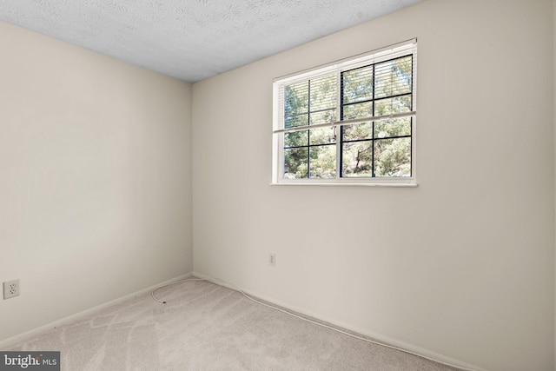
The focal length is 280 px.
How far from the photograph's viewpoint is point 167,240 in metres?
3.10

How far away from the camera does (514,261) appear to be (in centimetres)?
158

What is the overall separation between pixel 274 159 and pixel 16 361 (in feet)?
7.52

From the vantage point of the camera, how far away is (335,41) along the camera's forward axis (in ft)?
7.31

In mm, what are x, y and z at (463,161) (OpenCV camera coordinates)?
(1121, -147, 1713)

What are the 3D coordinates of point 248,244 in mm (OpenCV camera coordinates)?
(-298, 588, 2818)

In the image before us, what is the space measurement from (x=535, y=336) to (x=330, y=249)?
1.26 m

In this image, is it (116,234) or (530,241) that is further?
(116,234)

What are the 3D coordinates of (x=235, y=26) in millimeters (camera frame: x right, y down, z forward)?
(-310, -1171, 2088)

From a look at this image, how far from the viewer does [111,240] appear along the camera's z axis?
2617mm

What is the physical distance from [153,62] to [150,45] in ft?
1.24

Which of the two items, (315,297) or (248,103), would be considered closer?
(315,297)

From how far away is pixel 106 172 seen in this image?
257 centimetres

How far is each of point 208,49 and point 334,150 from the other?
1.38 metres

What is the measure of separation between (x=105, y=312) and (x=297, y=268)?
1706 millimetres

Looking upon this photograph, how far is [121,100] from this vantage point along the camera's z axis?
267 cm

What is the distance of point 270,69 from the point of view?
2621 millimetres

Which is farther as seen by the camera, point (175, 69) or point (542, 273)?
point (175, 69)

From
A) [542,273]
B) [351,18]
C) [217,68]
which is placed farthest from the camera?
[217,68]

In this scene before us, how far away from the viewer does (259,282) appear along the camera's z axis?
273 cm

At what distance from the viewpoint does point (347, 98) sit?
7.41ft

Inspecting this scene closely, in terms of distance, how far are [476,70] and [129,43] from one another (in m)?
2.52

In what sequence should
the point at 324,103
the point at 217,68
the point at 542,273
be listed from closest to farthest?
the point at 542,273 < the point at 324,103 < the point at 217,68
